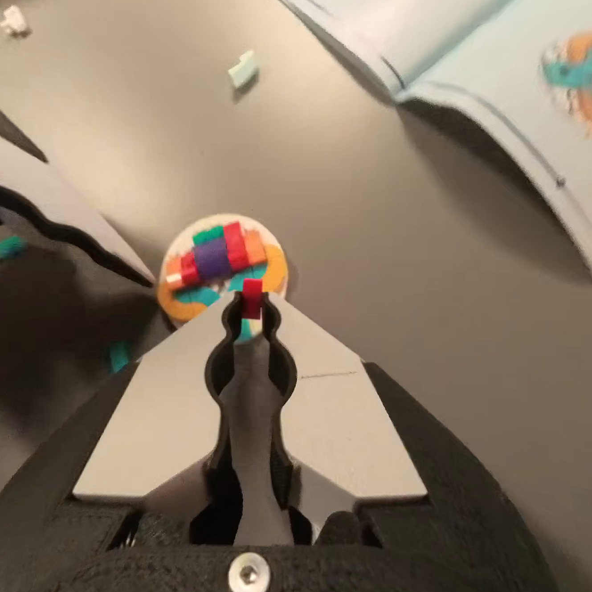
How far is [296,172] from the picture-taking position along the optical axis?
181 mm

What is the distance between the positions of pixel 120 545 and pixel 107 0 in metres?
0.287

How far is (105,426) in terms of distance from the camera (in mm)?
71

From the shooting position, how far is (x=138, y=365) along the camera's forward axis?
0.292 feet

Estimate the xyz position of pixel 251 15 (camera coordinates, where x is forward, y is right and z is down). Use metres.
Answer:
(0.203, -0.025, -0.147)

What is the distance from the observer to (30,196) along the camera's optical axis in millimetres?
135

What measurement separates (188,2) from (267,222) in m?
0.140

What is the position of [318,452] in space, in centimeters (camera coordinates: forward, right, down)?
(7.1, 0.4, 3.2)

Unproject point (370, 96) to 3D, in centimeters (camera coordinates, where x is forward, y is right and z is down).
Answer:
(18.5, 3.3, -9.3)

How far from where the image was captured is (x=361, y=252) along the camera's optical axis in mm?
169

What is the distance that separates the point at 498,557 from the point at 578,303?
0.429ft

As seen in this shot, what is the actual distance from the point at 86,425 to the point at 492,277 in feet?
0.518

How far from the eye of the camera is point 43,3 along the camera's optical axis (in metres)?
0.226

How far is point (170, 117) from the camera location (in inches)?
7.74

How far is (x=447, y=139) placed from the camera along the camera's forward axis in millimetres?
176

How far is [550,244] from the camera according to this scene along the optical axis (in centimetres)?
16.1

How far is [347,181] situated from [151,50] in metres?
0.139

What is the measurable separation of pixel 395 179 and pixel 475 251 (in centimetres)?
4.7
